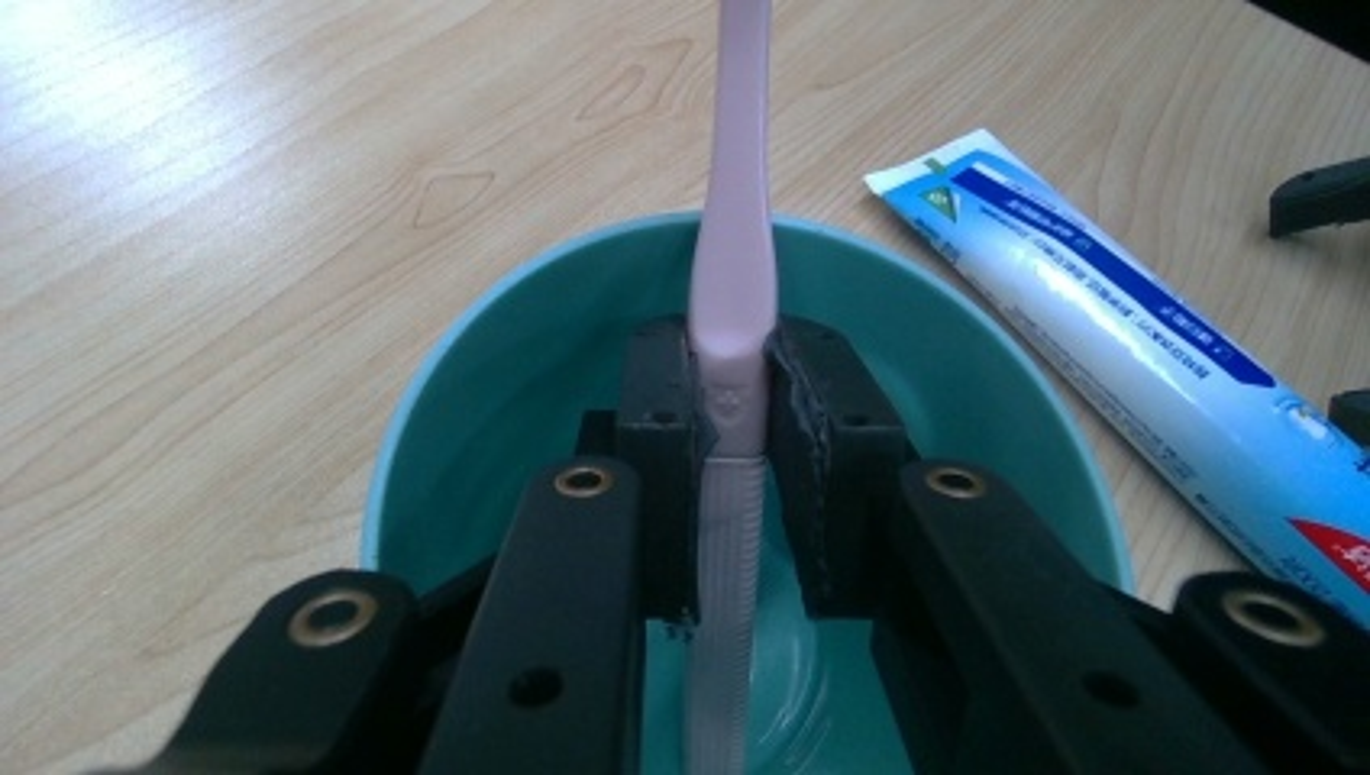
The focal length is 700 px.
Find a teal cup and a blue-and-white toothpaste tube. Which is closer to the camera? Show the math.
Teal cup: at (525, 360), depth ≈ 10.0 cm
Blue-and-white toothpaste tube: at (1268, 469), depth ≈ 17.6 cm
Depths: 10.0 < 17.6
Answer: teal cup
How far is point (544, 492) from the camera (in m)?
0.073
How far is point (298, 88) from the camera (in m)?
0.230
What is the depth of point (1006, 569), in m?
0.062
